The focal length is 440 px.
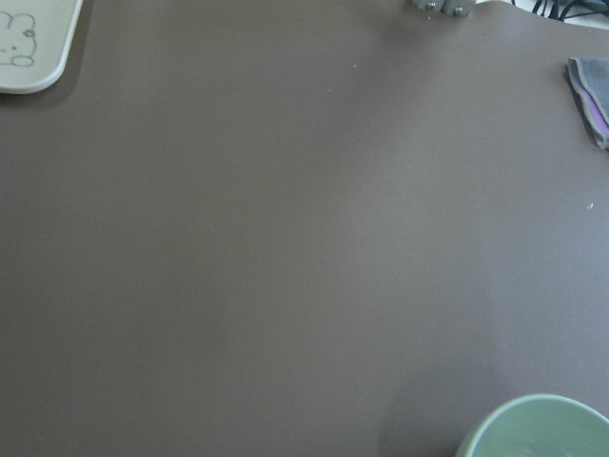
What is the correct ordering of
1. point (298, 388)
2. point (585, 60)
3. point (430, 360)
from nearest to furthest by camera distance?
point (298, 388) < point (430, 360) < point (585, 60)

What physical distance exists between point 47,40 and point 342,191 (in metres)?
0.298

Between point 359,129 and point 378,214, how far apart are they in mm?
89

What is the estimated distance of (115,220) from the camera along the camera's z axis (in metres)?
0.337

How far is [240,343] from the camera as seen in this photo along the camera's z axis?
1.033 ft

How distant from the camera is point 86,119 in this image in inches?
14.58

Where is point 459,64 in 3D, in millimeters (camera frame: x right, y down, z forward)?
(166, -180, 476)

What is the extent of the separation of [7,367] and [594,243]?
1.573ft

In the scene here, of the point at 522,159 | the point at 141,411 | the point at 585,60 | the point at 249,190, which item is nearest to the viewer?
the point at 141,411

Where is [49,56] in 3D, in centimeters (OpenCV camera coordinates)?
(-22.4, -15.4, 38.8)

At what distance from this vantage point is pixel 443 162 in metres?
0.415

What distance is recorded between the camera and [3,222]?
32.2 cm

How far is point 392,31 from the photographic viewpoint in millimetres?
480

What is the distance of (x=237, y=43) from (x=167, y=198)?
184 millimetres

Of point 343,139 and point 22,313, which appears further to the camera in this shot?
point 343,139

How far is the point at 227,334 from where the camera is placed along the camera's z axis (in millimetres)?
316

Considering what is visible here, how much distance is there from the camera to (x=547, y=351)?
1.156 feet

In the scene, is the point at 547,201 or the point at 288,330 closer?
the point at 288,330

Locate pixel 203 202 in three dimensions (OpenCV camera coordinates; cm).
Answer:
(-8.2, -2.3, 35.6)

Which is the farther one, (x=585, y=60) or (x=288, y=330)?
(x=585, y=60)

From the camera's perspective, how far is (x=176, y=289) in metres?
0.323

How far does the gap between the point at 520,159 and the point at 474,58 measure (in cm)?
13.2

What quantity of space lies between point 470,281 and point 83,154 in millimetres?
332
